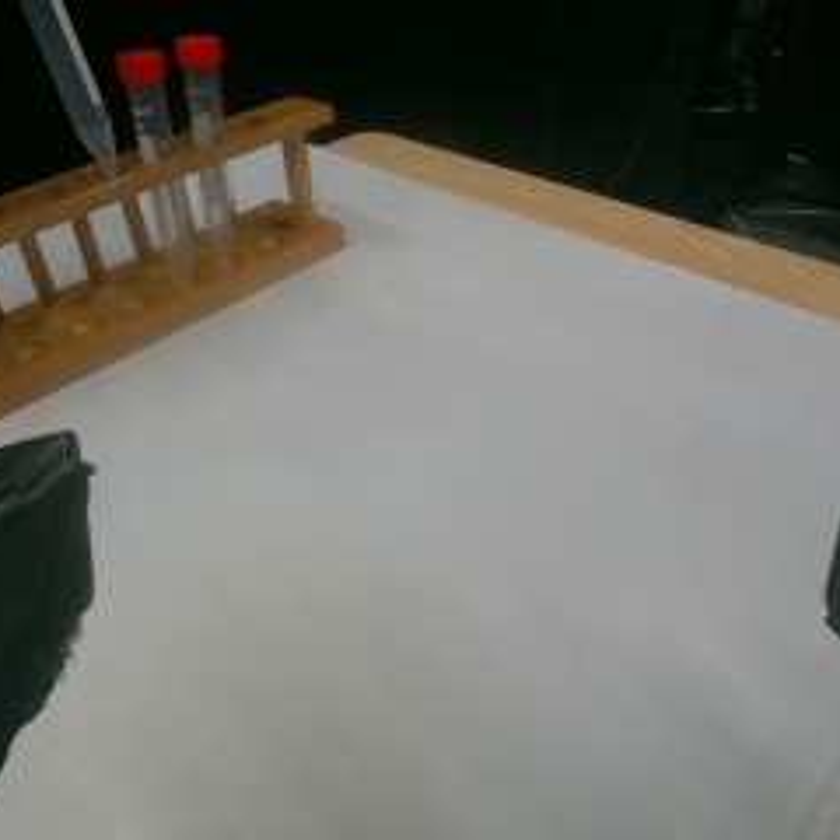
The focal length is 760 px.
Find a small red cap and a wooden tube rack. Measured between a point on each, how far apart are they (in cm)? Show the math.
Small red cap: at (197, 47), depth ≈ 36.3 cm
Wooden tube rack: at (1, 358), depth ≈ 36.9 cm
Gap in the image plane ≈ 17.8 cm
Depth gap = 36.9 - 36.3 = 0.6 cm
Distance = sqrt(gap in the image plane^2 + depth gap^2) = sqrt(17.8^2 + 0.6^2) = 17.8 cm
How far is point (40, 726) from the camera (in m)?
0.233
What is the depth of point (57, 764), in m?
0.223
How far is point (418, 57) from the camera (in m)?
1.524
